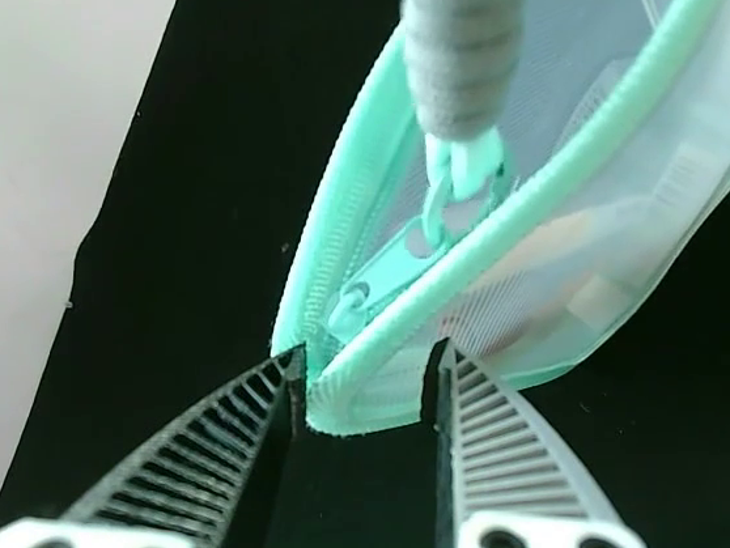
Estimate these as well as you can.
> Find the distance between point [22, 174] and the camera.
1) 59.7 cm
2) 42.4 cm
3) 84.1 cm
2)
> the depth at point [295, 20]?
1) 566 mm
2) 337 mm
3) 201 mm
2)
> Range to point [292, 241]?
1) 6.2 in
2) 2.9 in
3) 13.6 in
3)
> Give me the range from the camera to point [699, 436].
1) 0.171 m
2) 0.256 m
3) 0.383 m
2)
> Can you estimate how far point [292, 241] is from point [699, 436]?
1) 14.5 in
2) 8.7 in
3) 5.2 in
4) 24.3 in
2)
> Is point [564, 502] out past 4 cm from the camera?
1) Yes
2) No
1)
